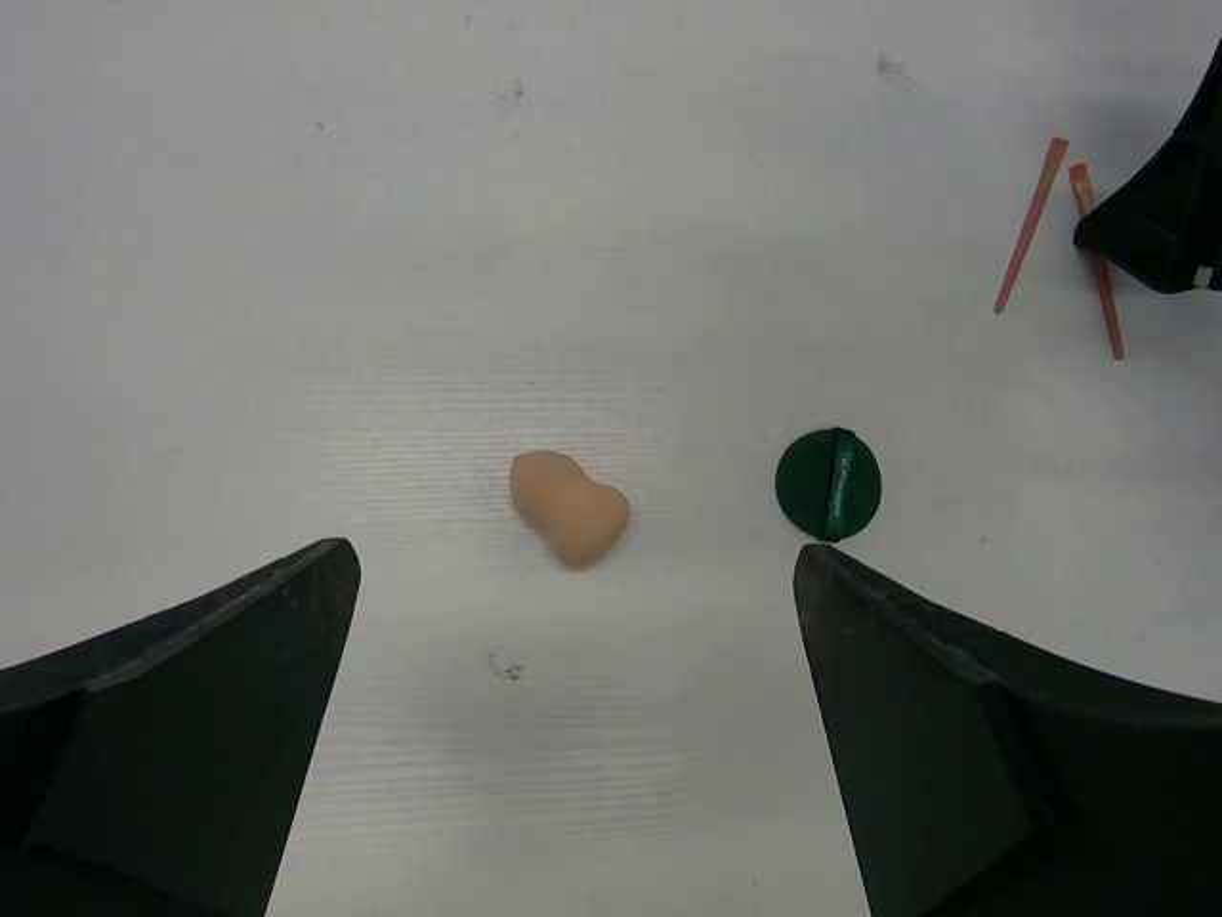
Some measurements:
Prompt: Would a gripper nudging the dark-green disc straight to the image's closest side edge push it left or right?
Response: right

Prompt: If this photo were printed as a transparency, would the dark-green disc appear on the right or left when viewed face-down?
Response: left

